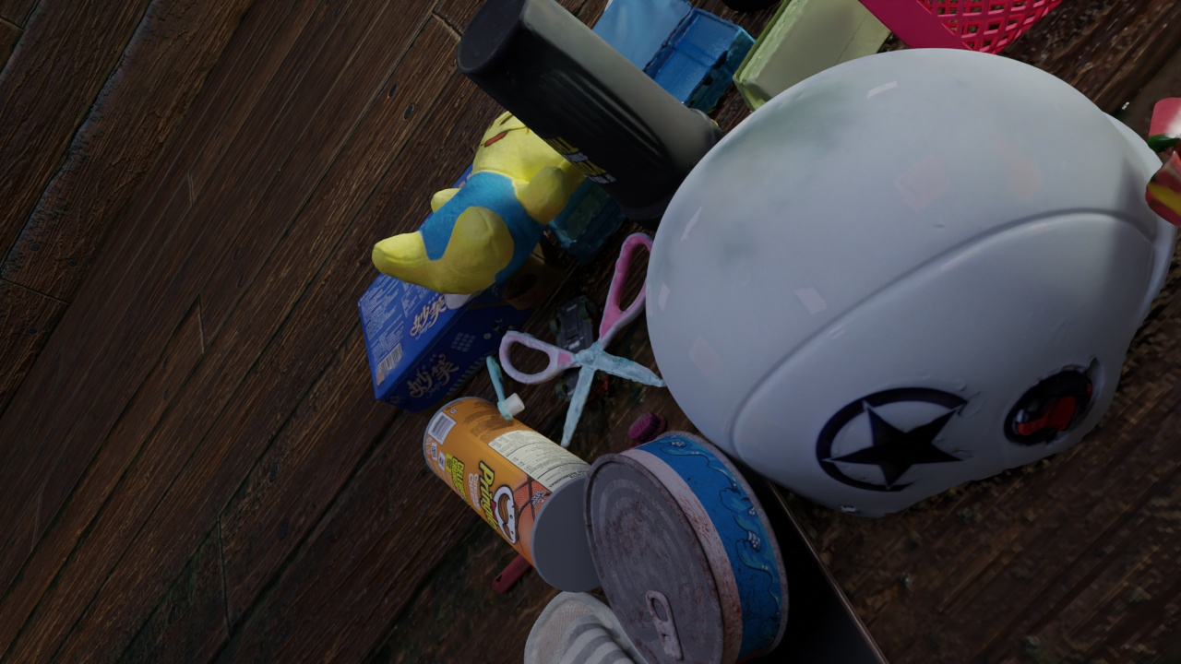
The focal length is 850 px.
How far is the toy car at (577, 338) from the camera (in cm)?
66.6
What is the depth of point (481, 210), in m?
0.64
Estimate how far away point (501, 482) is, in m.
0.57
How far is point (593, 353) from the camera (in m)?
0.63
